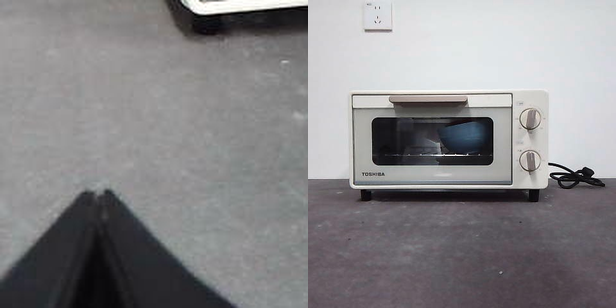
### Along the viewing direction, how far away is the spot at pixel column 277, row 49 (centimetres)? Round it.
41

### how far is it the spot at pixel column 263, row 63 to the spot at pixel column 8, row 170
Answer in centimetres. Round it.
16

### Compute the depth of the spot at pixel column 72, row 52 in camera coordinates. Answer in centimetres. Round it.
41

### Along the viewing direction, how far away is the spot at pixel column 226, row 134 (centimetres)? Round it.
35

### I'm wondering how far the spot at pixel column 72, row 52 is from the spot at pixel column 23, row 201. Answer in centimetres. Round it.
13

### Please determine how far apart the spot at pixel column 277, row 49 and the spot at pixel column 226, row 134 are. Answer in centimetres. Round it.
9

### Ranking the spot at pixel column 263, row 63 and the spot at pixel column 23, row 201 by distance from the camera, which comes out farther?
spot at pixel column 263, row 63

